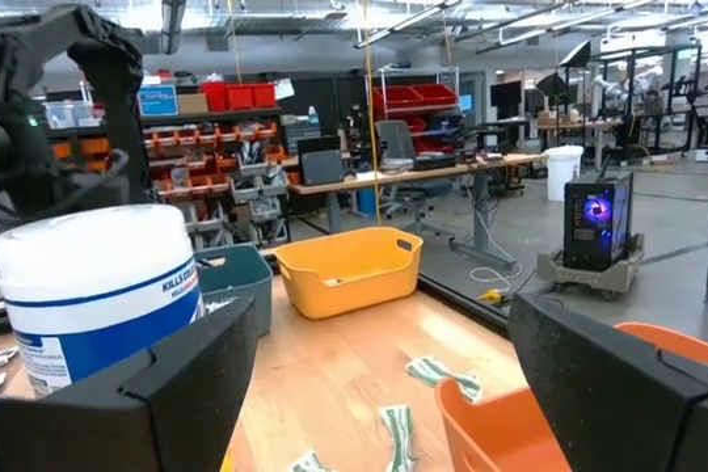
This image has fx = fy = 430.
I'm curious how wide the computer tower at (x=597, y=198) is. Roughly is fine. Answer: 37 cm
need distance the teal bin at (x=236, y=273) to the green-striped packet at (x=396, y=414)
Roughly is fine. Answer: 39 cm
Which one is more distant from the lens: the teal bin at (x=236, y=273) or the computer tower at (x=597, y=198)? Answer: The computer tower
